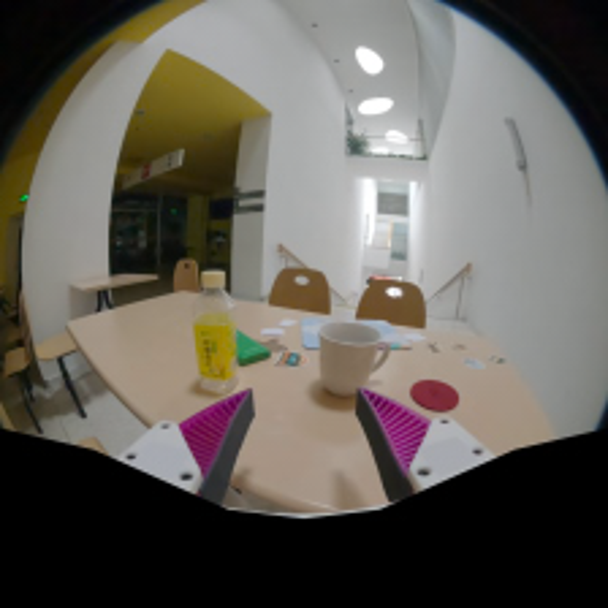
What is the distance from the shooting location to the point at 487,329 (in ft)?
7.52

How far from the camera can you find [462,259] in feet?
11.05

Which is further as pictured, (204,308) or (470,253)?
(470,253)

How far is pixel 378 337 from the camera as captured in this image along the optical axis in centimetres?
32.5

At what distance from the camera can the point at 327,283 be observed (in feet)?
4.13

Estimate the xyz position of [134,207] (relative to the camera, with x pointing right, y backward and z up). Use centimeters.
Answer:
(-619.4, -643.2, 347.9)

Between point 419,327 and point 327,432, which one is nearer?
point 327,432

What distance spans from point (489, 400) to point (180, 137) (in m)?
5.07

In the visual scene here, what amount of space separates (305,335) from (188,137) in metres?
4.71

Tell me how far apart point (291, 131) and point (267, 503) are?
4.78m

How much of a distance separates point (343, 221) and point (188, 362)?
697.6 centimetres

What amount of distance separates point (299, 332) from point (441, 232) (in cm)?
557.1

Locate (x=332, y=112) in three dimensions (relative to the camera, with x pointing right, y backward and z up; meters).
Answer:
(0.806, -5.117, 5.461)

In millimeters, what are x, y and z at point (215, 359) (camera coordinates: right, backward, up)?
(-118, -296, -75)

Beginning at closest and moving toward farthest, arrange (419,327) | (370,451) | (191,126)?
(370,451) < (419,327) < (191,126)

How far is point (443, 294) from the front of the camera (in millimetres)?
4421

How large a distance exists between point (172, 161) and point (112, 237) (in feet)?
18.91

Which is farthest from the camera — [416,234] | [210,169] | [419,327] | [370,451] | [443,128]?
[416,234]

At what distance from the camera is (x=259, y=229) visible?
11.481 ft

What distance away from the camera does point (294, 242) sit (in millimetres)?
4364

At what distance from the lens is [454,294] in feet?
12.21

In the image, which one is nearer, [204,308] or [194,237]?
[204,308]

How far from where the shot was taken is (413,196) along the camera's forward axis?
6973 millimetres
